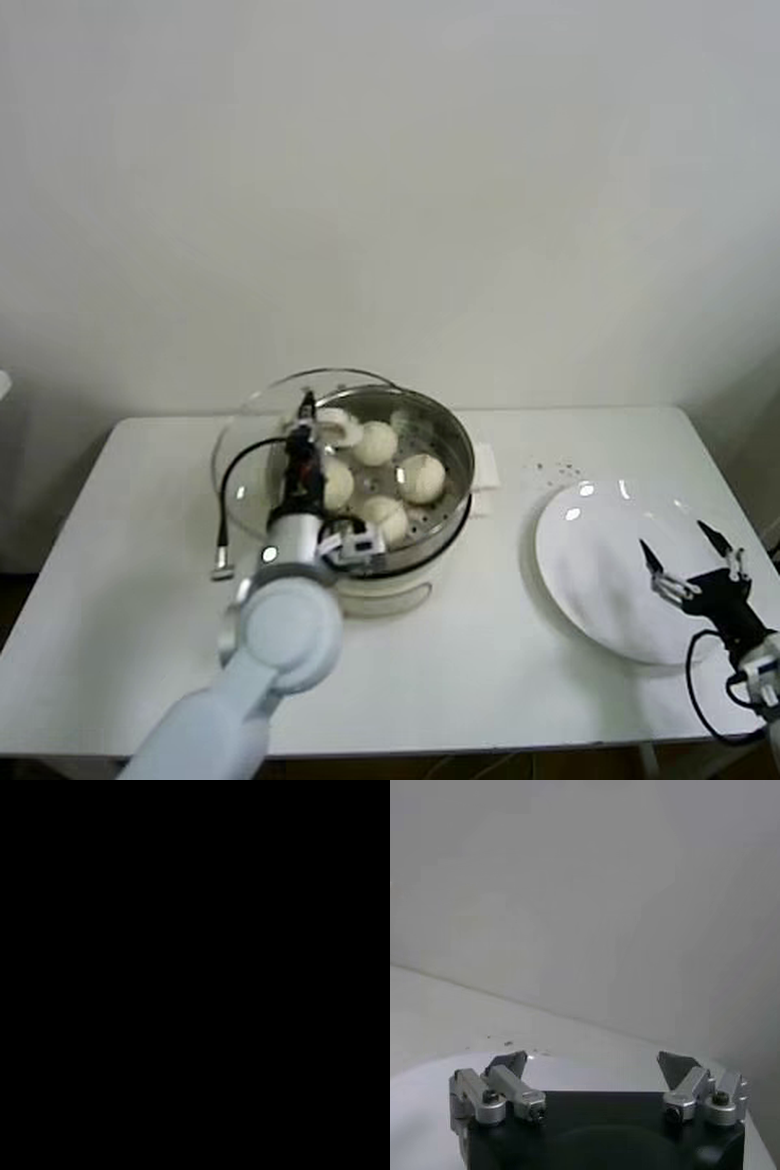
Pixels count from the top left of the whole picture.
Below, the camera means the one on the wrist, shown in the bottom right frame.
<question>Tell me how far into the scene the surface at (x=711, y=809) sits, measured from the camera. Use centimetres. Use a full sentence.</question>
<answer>Along the camera's viewing axis, the surface at (x=711, y=809) is 51.8 cm out.</answer>
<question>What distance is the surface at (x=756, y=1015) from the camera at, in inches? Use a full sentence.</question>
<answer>Relative to the camera, the surface at (x=756, y=1015) sits at a depth of 22.8 in.</answer>
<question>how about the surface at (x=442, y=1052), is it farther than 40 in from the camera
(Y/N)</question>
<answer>N</answer>
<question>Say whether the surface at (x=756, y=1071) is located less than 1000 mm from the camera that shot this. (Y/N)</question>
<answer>Y</answer>
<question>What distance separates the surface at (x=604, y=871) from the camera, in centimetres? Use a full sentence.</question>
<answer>The surface at (x=604, y=871) sits 56.2 cm from the camera.</answer>
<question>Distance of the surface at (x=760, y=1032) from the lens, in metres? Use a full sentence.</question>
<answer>From the lens, the surface at (x=760, y=1032) is about 0.585 m away.</answer>
